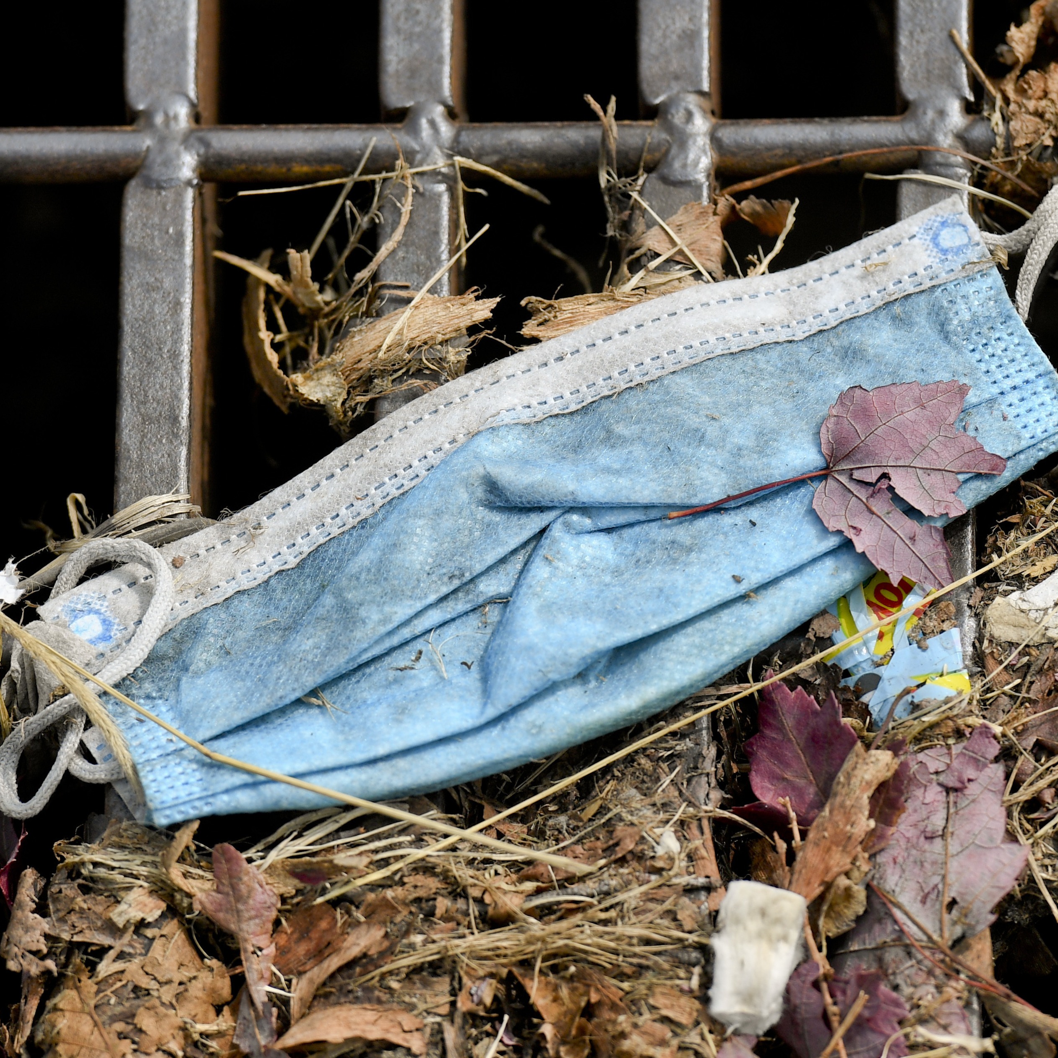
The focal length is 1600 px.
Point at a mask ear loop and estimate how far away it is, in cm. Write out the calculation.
Pixel: (71, 704)
Edge pixels: (17, 819), (147, 545)
Size in pixels = sqrt((147 - 17)**2 + (819 - 545)**2) = 303 px
True size ~ 5.3 cm
Depth = focal length * true size / size in pixels = 1600 * 5.3 / 303 = 28.0 cm
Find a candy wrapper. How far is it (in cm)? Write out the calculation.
Pixel: (897, 650)
Edge pixels: (857, 588), (926, 699)
Size in pixels = sqrt((926 - 857)**2 + (699 - 588)**2) = 131 px
True size ~ 2.3 cm
Depth = focal length * true size / size in pixels = 1600 * 2.3 / 131 = 28.1 cm
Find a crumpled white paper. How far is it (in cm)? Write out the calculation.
Pixel: (755, 953)
Edge pixels: (741, 1031), (768, 885)
Size in pixels = sqrt((768 - 741)**2 + (1031 - 885)**2) = 148 px
True size ~ 2.4 cm
Depth = focal length * true size / size in pixels = 1600 * 2.4 / 148 = 25.9 cm
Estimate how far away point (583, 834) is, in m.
0.274
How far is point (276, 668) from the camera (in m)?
0.282
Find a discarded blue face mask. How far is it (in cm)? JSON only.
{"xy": [553, 537], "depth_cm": 28.2}
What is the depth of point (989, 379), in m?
0.291
